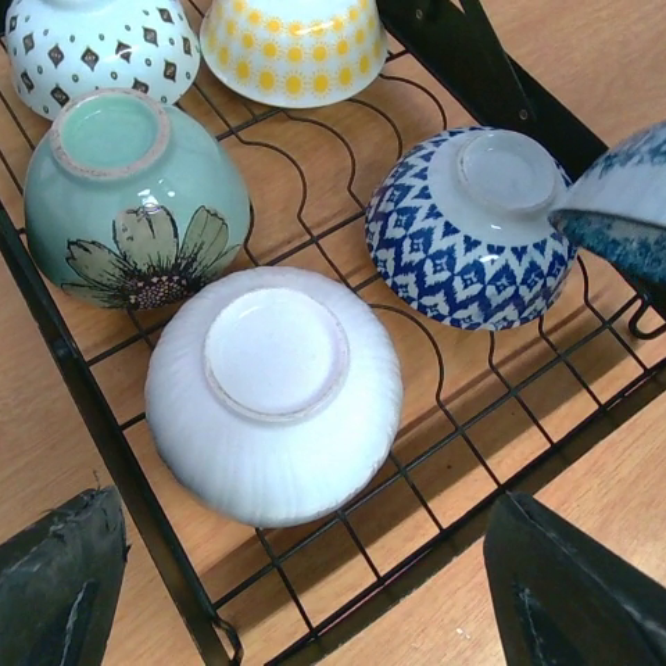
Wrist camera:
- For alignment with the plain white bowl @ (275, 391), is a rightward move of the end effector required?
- no
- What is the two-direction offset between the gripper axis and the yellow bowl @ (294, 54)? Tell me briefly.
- Shift 1 centimetre left and 8 centimetres up.
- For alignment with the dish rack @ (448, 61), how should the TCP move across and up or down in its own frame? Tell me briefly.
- Move the gripper 9 centimetres right and 8 centimetres up.
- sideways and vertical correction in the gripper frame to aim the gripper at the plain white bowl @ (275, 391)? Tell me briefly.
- Shift 1 centimetre left and 4 centimetres down.
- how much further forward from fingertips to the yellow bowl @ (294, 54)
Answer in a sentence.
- Measured along the approach axis, the fingertips are short of the yellow bowl @ (294, 54) by 28 centimetres.
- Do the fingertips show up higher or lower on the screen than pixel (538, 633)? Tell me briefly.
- The fingertips are higher in the 2D image.
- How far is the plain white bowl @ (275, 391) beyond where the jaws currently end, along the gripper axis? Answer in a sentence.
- Moving straight along its axis, the tool tip reaches the level of the plain white bowl @ (275, 391) after 10 centimetres.
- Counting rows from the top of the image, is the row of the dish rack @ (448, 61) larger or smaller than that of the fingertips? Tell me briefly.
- The row number is smaller for the dish rack @ (448, 61).
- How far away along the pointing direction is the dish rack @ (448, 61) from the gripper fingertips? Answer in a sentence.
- The forward distance from the fingertips along the gripper's axis to the dish rack @ (448, 61) is 31 centimetres.
